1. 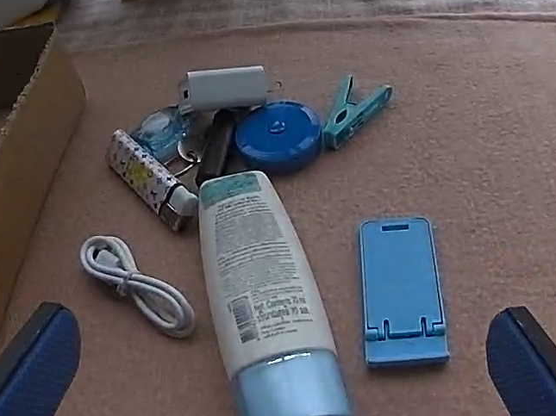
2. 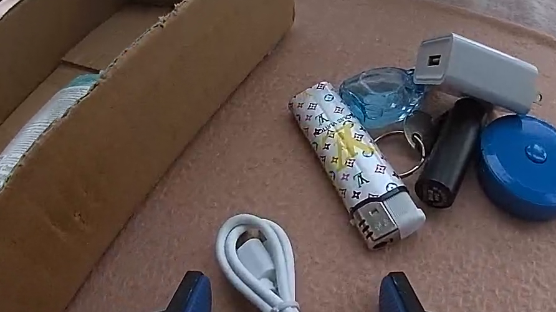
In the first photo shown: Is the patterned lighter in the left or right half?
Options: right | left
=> left
